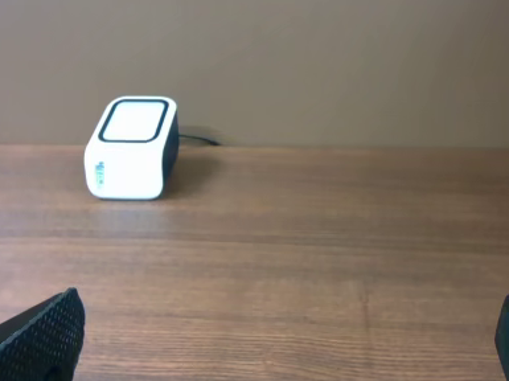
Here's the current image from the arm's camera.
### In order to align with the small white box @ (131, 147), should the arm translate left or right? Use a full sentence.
The small white box @ (131, 147) lies to the gripper's left.

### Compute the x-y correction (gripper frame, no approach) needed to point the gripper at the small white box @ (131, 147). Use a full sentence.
Aligning the claw with the small white box @ (131, 147) in the gripper frame takes 18.3 cm to the left and 12.0 cm down.

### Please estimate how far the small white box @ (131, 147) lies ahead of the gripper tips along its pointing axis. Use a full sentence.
Along the tool axis, the small white box @ (131, 147) sits beyond the tool tip by 37.2 cm.

